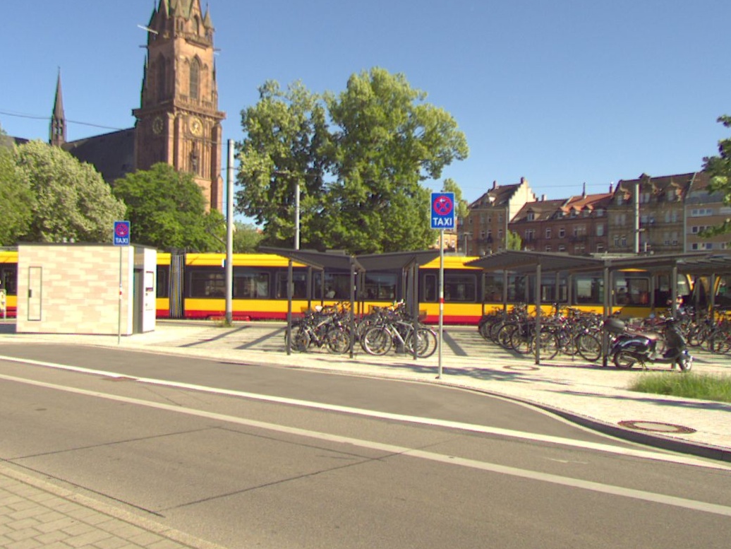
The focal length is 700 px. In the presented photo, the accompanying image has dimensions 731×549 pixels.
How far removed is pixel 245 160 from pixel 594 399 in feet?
174

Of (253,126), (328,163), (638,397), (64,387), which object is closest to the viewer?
(64,387)

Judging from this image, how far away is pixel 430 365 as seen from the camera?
1602 cm

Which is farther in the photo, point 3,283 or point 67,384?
point 3,283

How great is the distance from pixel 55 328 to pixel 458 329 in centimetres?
1501

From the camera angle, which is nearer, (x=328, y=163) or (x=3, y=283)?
(x=3, y=283)

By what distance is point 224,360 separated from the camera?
15035 millimetres

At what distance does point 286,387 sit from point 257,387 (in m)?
0.48

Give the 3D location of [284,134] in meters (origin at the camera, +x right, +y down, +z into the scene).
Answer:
(-7.46, -12.37, 63.72)

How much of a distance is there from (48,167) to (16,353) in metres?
60.1

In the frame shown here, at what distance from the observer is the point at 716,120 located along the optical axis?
12303 millimetres

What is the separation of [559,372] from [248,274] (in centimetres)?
2025

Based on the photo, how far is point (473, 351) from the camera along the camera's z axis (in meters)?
19.7

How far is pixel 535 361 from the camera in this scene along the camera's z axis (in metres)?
17.5

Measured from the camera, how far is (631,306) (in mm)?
32593

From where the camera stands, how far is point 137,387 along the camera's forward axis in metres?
11.0

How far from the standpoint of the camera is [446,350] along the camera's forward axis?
1963 centimetres

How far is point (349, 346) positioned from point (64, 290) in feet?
33.9

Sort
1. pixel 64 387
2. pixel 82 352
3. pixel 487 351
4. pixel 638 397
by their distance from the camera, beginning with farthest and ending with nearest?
pixel 487 351 > pixel 82 352 > pixel 638 397 > pixel 64 387

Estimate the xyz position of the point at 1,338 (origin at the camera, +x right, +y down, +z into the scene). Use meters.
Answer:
(-11.11, 1.91, 20.64)

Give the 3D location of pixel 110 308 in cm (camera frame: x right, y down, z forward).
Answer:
(-799, 103, 2145)

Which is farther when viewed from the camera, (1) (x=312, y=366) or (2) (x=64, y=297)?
(2) (x=64, y=297)

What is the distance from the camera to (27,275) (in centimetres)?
2158
